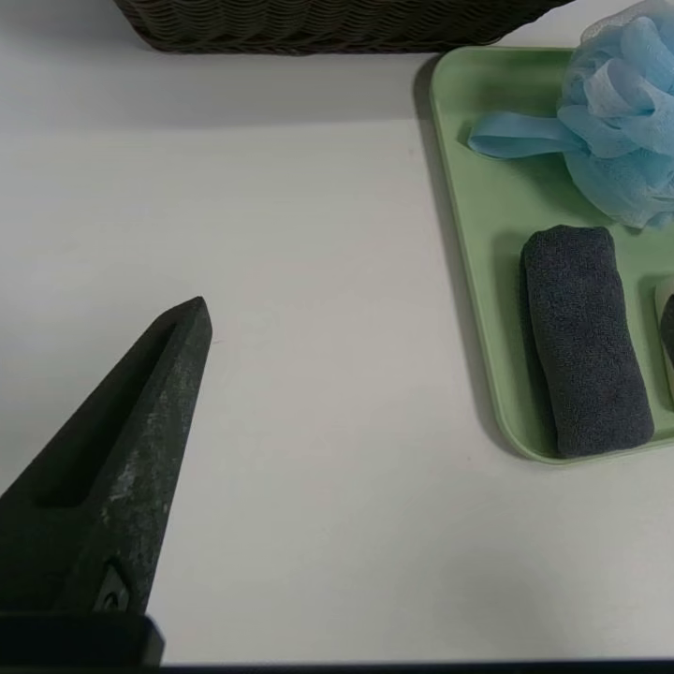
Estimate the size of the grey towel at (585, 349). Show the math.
Actual size ≈ 12.5 cm
Endpoints: (558, 227), (608, 451)
Size in pixels = √((608 − 558)² + (451 − 227)²) = 230 px
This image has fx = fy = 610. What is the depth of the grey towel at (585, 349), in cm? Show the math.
Distance = focal length × actual size / size in pixels = 610 × 12.5 / 230 = 33.2 cm
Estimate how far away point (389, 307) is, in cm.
34.8
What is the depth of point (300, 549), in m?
0.31
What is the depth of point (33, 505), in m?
0.07
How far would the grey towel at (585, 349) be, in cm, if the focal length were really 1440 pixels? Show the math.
Distance = focal length × actual size / size in pixels = 1440 × 12.5 / 230 = 78.3 cm
